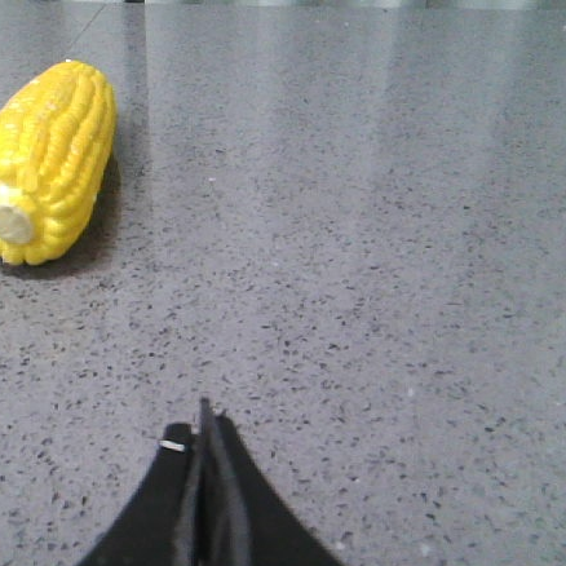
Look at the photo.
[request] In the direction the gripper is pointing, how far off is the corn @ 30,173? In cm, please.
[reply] 12.4 centimeters
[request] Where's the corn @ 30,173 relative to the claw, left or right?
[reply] Left
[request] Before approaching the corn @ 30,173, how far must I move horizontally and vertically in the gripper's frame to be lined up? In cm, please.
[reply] 6.0 centimeters left, then 3.3 centimeters up
